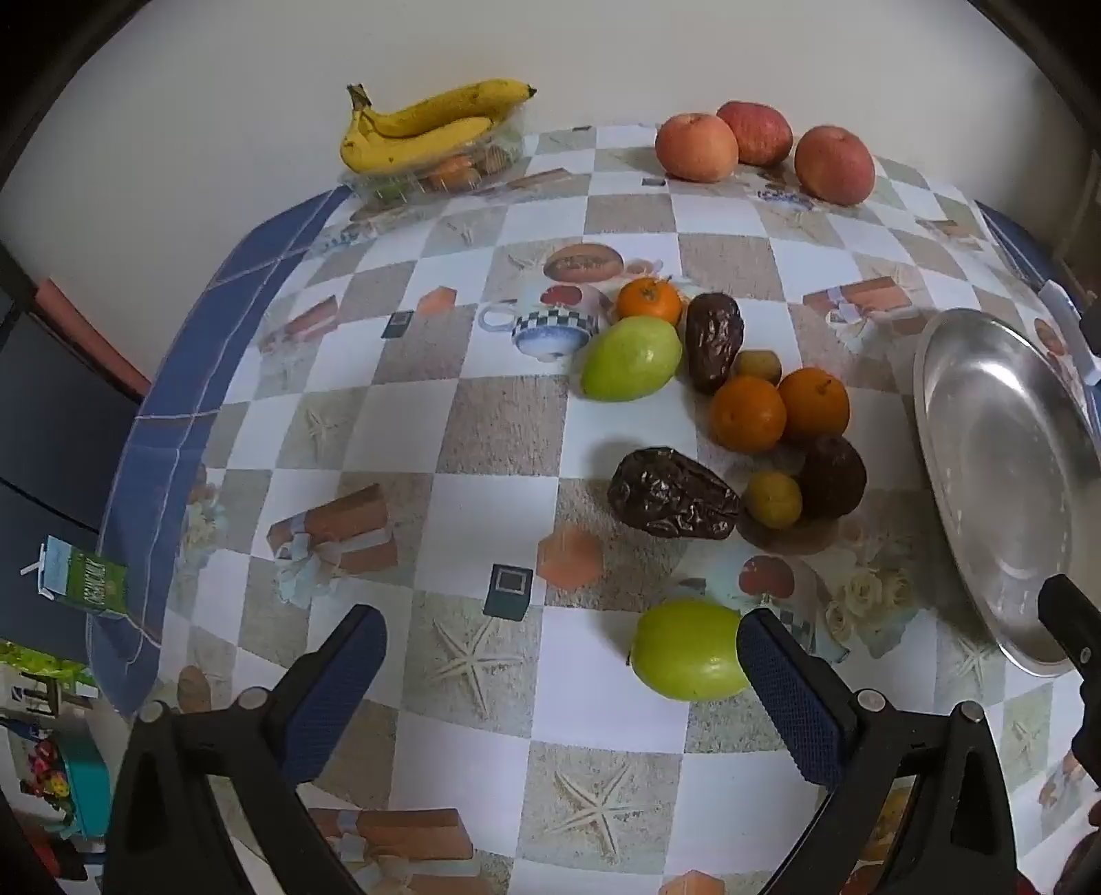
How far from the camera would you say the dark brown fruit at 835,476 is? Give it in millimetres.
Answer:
I'd estimate 147mm.
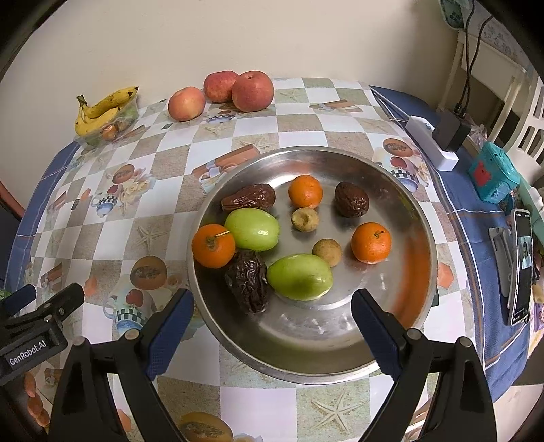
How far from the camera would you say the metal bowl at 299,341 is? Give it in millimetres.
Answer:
I'd estimate 160mm.
